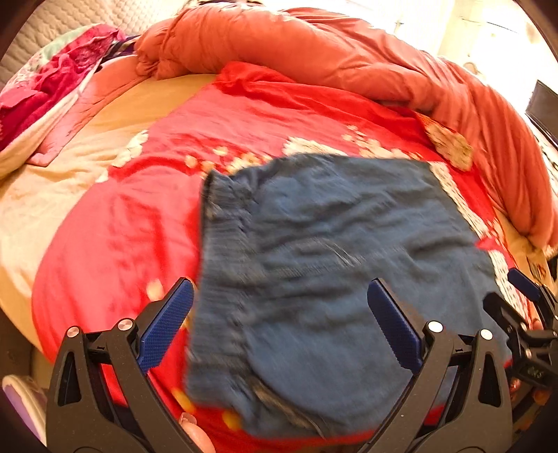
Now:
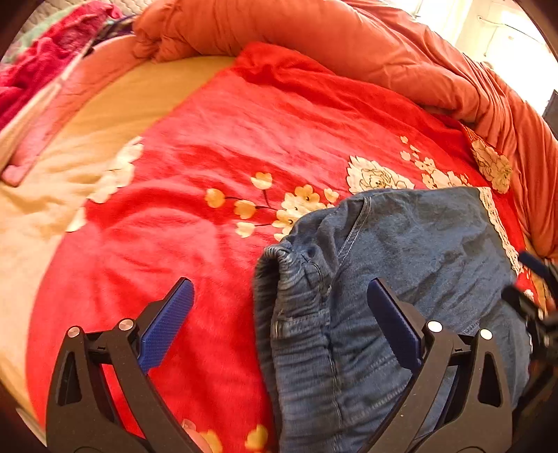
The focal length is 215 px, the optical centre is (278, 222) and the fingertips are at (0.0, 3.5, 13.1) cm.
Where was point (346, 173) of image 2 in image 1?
[282, 146]
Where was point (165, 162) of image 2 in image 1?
[162, 143]
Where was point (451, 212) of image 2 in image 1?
[382, 172]
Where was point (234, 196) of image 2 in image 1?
[202, 159]
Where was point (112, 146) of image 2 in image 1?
[123, 138]
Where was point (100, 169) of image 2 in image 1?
[117, 151]
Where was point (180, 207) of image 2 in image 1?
[169, 166]
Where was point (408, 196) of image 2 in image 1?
[331, 157]
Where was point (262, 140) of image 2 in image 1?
[225, 129]
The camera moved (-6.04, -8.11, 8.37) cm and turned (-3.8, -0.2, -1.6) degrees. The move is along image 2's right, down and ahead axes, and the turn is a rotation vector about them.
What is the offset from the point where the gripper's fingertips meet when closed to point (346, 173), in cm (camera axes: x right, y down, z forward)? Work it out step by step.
Match in image 1: (282, 146)
Lens distortion: small
Corrected for the turn = (282, 146) rotated by (3.8, 0.2, 1.6) degrees = (285, 130)
Shift in x = 285 - 346 = -61 px
Pixels from centre = 285 - 278 = 7 px
Depth = (focal length · move right - pixels from centre · move ahead) / shift = (215 · (-6.04) - 7 · 8.37) / (-61) = (-1298.6 - 58.59) / (-61) = -1357.19 / (-61) = 22.2 cm
Right of the camera ≈ 7.5 cm
Down from the camera ≈ -5.4 cm
Offset = (right, down, depth) - fingertips = (7.5, -5.4, 22.2) - (0.0, 3.5, 13.1) = (7.5, -8.9, 9.1) cm
Would the fingertips close on that exact spot? no
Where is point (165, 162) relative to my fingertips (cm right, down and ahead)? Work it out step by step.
Match in image 1: (162, 143)
Lens distortion: too large to triangulate
Depth ≈ 17.1 cm
Right of the camera ≈ -10.2 cm
Down from the camera ≈ -5.4 cm
Offset = (right, down, depth) - fingertips = (-10.2, -5.4, 17.1) - (0.0, 3.5, 13.1) = (-10.2, -8.9, 4.0) cm
Would the fingertips close on that exact spot? no
